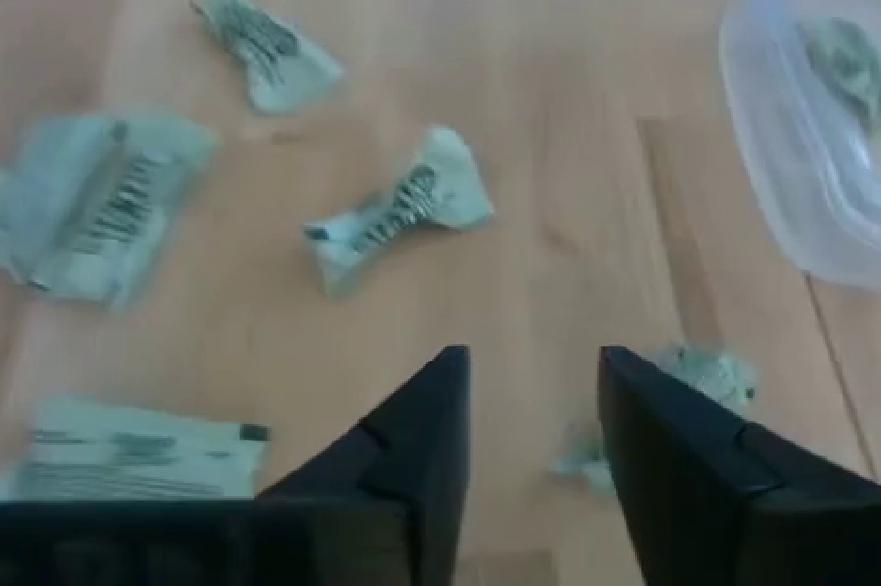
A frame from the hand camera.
[INFO] the pale green Stevia packet at x=77, y=205 left-right relation to gripper: Left.
[INFO] the pale green Stevia packet at x=77, y=205 along-axis offset from the jaw tips: 7.0 cm.
